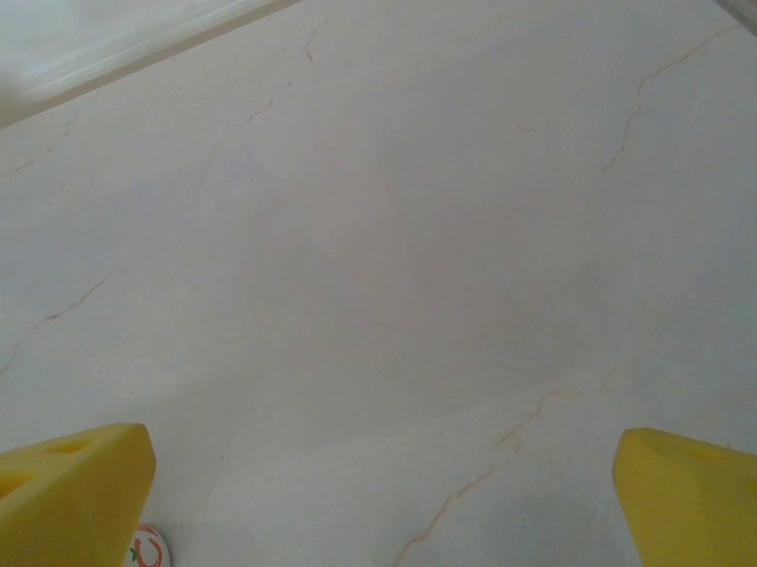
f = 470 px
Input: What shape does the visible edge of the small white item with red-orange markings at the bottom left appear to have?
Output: Rounded, like part of a circle
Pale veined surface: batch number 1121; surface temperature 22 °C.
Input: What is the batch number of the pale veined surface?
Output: 1121
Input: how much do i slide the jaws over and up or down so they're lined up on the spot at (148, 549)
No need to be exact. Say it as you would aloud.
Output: left: one hundred three millimetres, then down: one hundred twenty-five millimetres
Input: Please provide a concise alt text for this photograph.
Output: Two yellow gripper fingers extend over a pale, marble-like surface with thin brownish veins.
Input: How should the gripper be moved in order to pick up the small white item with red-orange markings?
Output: Shift the gripper toward the lower left so that the item lies between the open fingers, then close them gently.
